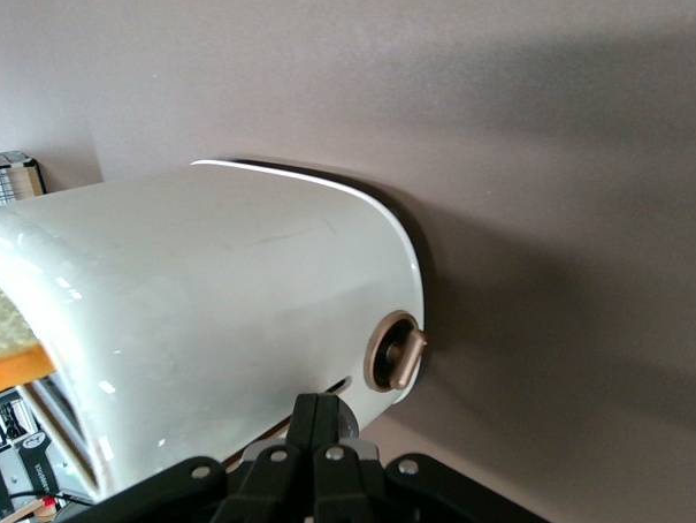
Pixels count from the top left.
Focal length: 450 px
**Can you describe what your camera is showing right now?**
I see a glossy white, rounded object with a copper-coloured knob against a plain greyish-beige surface, with my black gripper at the bottom and some clutter along the left edge.

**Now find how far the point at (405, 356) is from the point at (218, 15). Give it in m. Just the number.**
0.251

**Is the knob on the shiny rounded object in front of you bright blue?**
No, the knob is copper-coloured with a dark centre.

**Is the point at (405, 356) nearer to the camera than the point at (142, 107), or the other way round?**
point at (405, 356)

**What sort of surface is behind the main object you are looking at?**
It is a plain, greyish-beige surface with soft shadows across it.

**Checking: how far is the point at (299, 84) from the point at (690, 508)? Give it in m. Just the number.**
0.278

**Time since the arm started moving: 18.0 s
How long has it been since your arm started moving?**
It has been 18.0 seconds since my arm started moving.

